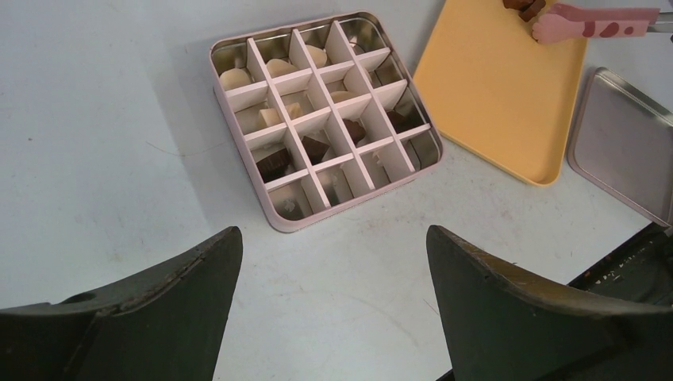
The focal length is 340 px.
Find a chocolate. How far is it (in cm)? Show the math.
Location: (272, 166)
Opposite edges: (260, 173), (290, 158)
Size in pixels = √((290 - 260)² + (173 - 158)²) = 34 px
Physical size ≈ 3.2 cm
Depth = focal length · physical size / size in pixels = 340 · 3.2 / 34 = 32.0 cm
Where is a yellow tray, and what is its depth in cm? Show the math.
Location: (496, 81)
Opposite edges: (425, 49), (570, 117)
Size in pixels = √((570 - 425)² + (117 - 49)²) = 160 px
Physical size ≈ 22.0 cm
Depth = focal length · physical size / size in pixels = 340 · 22.0 / 160 = 46.8 cm
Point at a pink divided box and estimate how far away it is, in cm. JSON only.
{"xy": [356, 71], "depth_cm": 34.6}
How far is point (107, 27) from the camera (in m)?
0.342
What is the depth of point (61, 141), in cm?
30.5
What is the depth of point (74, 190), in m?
0.298
